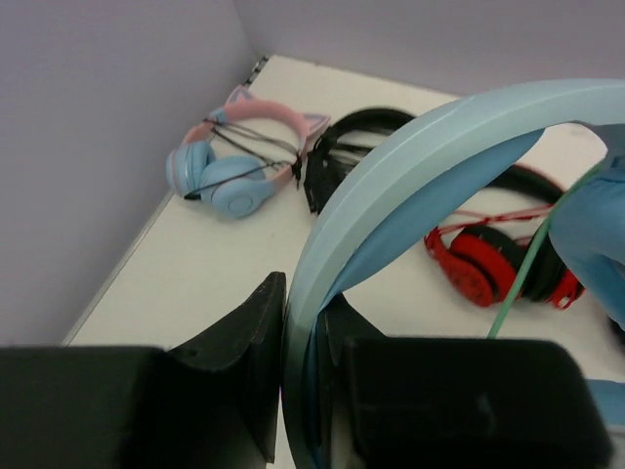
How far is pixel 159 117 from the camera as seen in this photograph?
53.6cm

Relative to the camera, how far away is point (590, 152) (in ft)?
1.583

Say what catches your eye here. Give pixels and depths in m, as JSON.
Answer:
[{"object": "blue ear cup", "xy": [596, 225], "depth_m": 0.130}, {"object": "headband", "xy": [410, 166], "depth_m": 0.089}]

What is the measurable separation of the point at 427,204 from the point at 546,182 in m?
0.406

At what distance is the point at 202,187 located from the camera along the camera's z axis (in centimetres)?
47.1

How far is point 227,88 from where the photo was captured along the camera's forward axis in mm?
643

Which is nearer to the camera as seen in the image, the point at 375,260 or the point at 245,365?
the point at 245,365

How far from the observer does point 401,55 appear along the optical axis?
54.4 cm

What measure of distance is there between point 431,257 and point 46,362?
1.498 ft

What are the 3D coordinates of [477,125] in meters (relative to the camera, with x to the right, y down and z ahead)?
(0.036, -0.026, 0.085)

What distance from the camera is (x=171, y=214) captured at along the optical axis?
0.553 metres

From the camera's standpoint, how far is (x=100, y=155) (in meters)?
0.472

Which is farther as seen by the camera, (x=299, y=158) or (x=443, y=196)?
(x=299, y=158)

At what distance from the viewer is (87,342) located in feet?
1.606

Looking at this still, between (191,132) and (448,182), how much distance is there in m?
0.517

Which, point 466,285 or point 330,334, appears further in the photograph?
point 466,285

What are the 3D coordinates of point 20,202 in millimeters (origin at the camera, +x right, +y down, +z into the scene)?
(-319, -40, 409)

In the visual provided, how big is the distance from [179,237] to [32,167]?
0.187 meters
